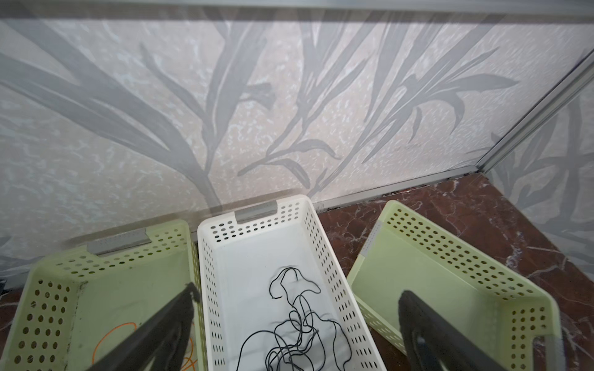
Question: In this wrist-cam shot, is the pale green basket @ (413,257) on the left or the right side of the fingers?
A: right
B: left
Answer: A

Question: Quick one: lateral offset from the jaws to the white basket @ (246,250)?
A: left 9.6 centimetres
B: right 9.6 centimetres
Answer: A

Question: How far to go forward till I'm level with the white basket @ (246,250)?
A: 42.7 centimetres
B: 25.9 centimetres
Answer: B

